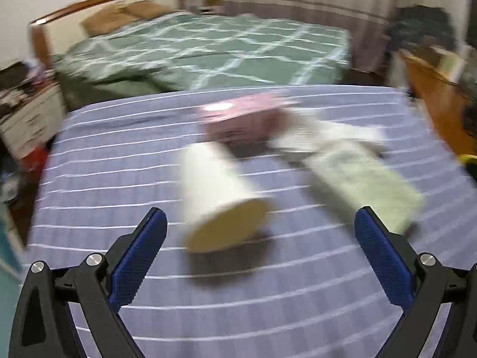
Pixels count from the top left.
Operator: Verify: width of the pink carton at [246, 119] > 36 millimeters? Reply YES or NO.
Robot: YES
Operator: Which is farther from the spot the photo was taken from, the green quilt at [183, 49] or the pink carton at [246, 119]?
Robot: the green quilt
